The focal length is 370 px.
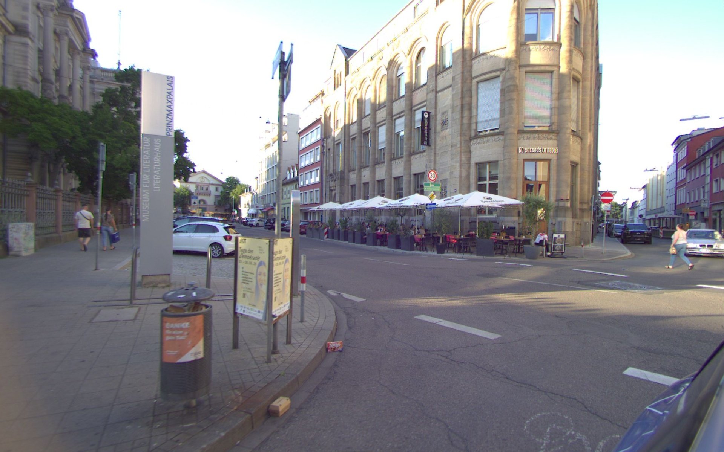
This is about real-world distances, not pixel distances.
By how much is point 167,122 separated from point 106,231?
386 inches

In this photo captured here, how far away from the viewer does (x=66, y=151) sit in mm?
24798

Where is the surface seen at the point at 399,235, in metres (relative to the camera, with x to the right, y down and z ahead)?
(2.45, 0.78, 21.42)

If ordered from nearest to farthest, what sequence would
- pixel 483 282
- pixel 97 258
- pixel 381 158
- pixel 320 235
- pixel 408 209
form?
pixel 483 282
pixel 97 258
pixel 408 209
pixel 320 235
pixel 381 158

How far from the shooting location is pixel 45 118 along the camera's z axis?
2262 cm

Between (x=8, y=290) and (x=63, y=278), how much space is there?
1.25 m

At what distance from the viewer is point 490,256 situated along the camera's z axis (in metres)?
16.3

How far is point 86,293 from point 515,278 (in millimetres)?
9293

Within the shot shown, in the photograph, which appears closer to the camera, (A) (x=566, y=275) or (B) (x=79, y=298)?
(B) (x=79, y=298)

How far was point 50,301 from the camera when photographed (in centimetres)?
598

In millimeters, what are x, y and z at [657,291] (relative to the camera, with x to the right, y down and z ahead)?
(6144, 1375, 7652)

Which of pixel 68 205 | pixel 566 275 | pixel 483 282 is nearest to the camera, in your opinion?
pixel 483 282

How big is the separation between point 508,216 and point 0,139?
33633 mm

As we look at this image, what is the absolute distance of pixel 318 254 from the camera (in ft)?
54.5

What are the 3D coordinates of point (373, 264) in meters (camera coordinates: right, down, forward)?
(0.56, 1.42, 12.79)

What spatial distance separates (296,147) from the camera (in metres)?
78.0

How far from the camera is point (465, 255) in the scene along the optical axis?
17.6m

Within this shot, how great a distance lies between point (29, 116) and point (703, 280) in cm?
3165

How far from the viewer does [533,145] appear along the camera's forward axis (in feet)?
77.9

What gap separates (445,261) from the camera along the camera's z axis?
13.6 m

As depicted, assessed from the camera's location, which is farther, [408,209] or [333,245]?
[408,209]

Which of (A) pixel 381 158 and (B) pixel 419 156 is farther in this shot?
(A) pixel 381 158

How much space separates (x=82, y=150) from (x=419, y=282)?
2625cm
